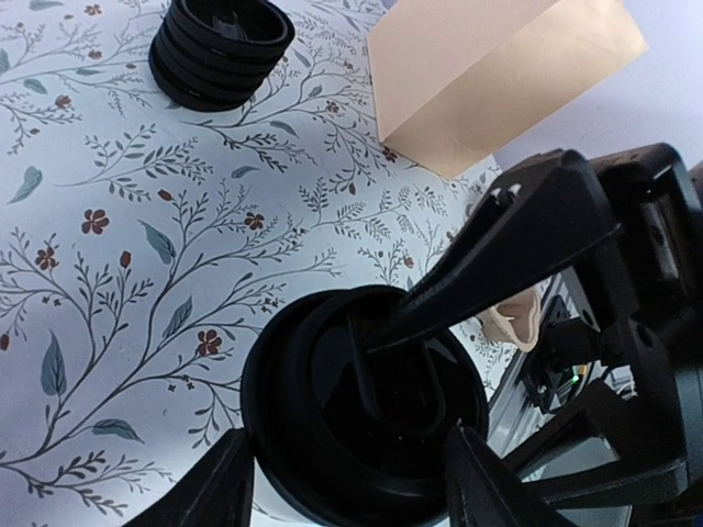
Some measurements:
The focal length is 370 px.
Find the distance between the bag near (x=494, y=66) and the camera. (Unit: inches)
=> 10.8 in
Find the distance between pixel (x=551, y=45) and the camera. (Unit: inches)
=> 9.7 in
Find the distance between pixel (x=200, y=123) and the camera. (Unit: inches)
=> 9.6 in
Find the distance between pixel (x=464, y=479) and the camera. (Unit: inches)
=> 3.0 in
